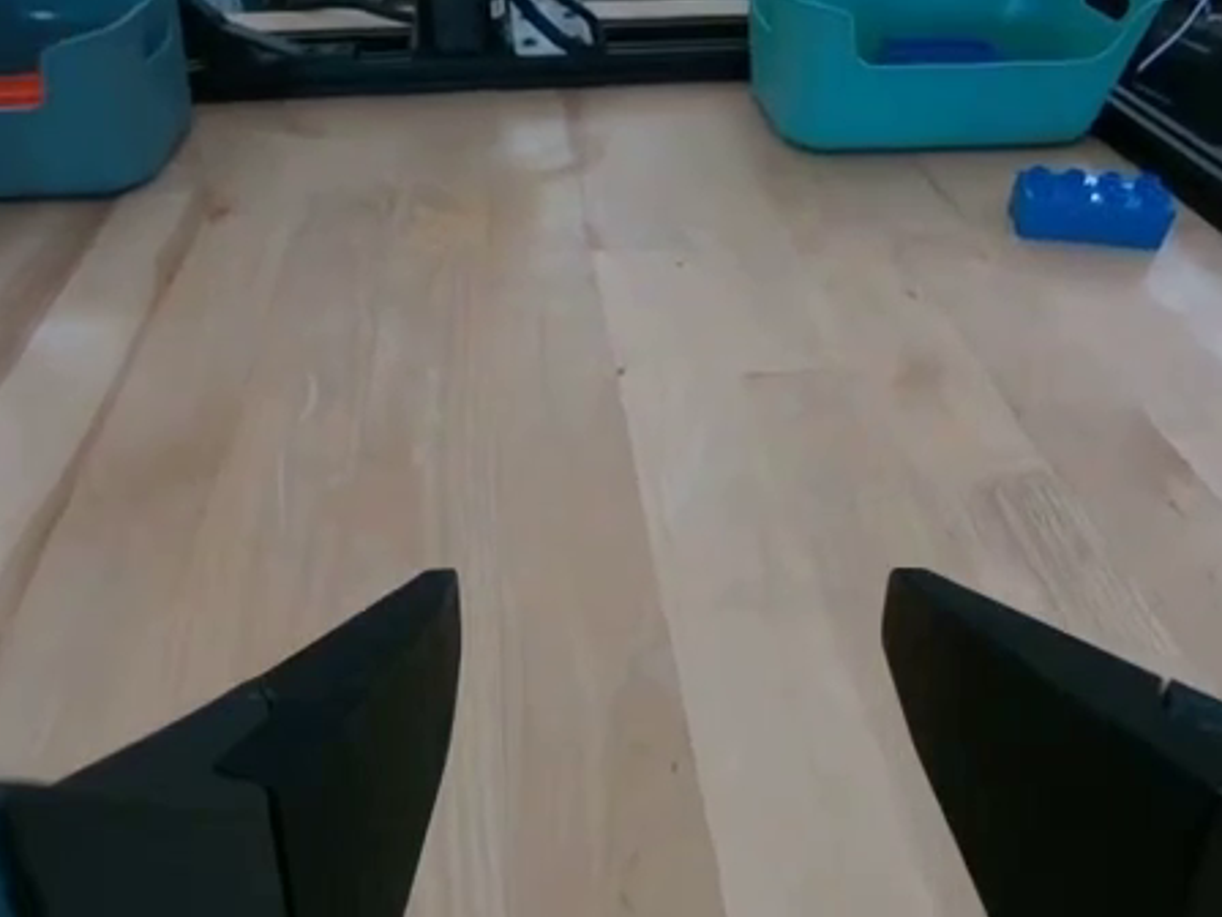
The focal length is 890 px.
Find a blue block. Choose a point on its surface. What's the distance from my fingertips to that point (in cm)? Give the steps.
Where the fingertips would meet: pixel (674, 605), depth ≈ 10.9 cm
Blue block: pixel (1070, 206), depth ≈ 39.0 cm
Forward = object depth - fingertip depth = 39.0 - 10.9 = 28.1 cm
Right of the fingertips ≈ 20.4 cm
Down from the fingertips ≈ -12.9 cm
Total distance = sqrt(forward^2 + right^2 + down^2) = sqrt(28.1^2 + 20.4^2 + (-12.9)^2) = 37.0 cm
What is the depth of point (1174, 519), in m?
0.271
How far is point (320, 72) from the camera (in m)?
0.527
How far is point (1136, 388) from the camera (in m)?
0.320
